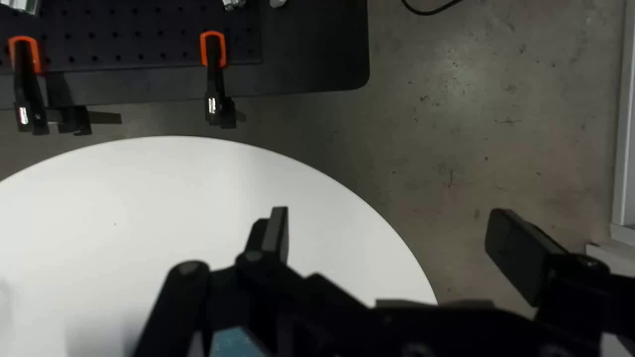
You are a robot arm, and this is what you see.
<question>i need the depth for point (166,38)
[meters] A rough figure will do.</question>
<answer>Roughly 0.49 meters.</answer>
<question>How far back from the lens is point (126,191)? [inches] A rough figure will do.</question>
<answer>Roughly 21 inches.</answer>
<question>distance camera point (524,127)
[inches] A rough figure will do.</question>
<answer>Roughly 54 inches.</answer>
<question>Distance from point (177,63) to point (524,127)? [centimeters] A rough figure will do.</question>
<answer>Roughly 131 centimeters.</answer>
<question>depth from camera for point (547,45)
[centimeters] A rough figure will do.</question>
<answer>Roughly 135 centimeters.</answer>
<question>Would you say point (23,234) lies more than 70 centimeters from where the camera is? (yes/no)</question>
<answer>No.</answer>
